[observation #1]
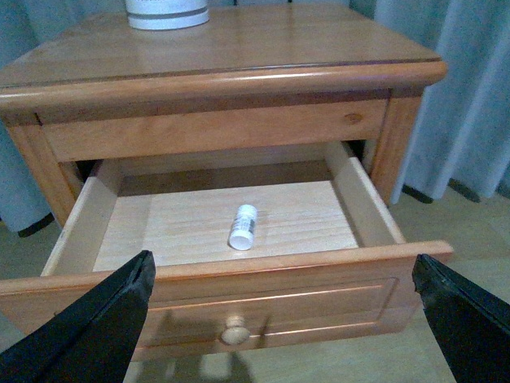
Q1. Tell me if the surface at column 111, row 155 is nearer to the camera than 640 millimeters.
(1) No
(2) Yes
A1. (2) Yes

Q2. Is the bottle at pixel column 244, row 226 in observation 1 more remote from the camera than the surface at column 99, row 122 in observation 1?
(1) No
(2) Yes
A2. (2) Yes

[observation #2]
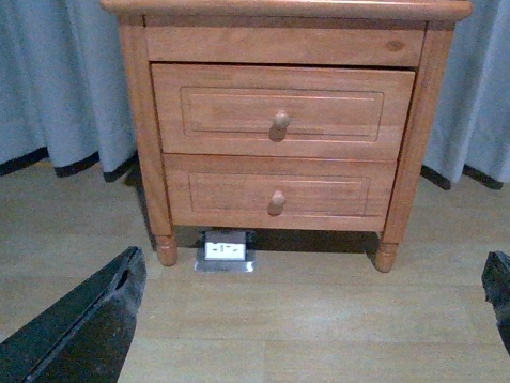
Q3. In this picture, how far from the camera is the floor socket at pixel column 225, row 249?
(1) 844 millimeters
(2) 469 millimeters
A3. (1) 844 millimeters

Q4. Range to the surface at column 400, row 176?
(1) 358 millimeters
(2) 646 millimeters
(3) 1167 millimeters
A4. (2) 646 millimeters

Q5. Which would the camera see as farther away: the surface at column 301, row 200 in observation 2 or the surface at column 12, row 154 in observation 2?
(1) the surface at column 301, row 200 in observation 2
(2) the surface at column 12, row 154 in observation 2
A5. (2) the surface at column 12, row 154 in observation 2

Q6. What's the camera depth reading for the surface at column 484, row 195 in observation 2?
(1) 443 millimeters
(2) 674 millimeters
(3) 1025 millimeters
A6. (3) 1025 millimeters

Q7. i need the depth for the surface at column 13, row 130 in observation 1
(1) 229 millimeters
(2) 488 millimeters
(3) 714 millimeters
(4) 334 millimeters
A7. (4) 334 millimeters

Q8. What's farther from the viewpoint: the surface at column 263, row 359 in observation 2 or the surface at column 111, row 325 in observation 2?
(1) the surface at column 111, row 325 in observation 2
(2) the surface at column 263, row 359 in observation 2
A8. (2) the surface at column 263, row 359 in observation 2

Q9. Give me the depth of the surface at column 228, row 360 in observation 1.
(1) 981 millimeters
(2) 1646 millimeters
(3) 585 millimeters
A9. (3) 585 millimeters

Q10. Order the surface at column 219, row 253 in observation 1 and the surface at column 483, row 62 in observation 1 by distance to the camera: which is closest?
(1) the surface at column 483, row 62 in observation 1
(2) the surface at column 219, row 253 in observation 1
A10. (2) the surface at column 219, row 253 in observation 1

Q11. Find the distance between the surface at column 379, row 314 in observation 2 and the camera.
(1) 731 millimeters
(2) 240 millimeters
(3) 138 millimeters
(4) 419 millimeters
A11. (1) 731 millimeters

